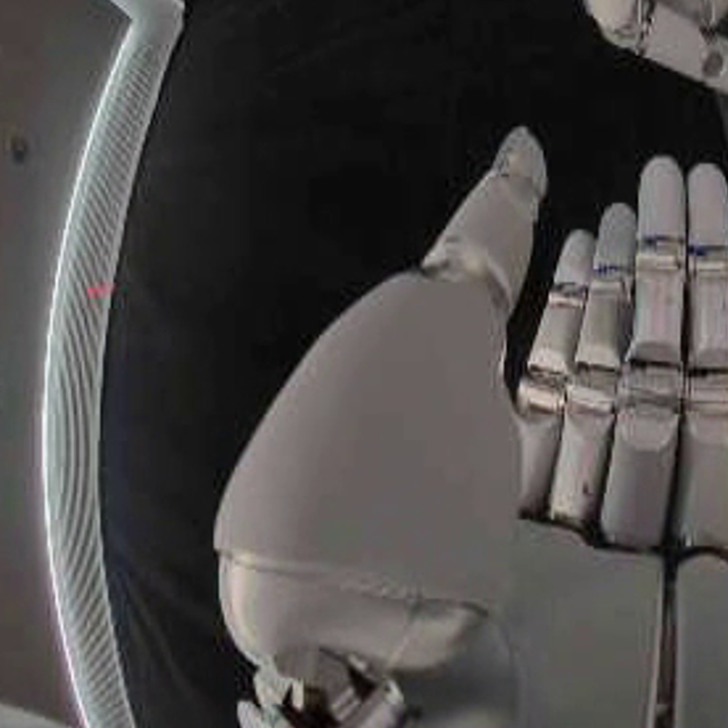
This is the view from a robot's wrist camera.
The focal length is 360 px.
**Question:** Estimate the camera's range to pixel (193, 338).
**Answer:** 847 mm

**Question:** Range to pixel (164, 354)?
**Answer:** 899 mm

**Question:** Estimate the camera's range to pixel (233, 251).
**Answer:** 819 mm

